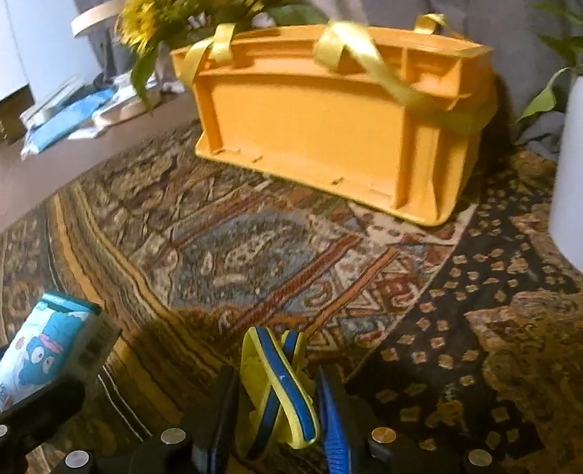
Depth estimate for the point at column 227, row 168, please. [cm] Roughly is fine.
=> That's 36 centimetres.
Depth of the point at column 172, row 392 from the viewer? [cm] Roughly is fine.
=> Maybe 16 centimetres.
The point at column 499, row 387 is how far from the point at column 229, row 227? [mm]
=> 234 millimetres
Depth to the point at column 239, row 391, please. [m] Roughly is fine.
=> It's roughly 0.10 metres from the lens.
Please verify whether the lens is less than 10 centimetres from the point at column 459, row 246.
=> No
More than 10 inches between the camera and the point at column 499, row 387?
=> No
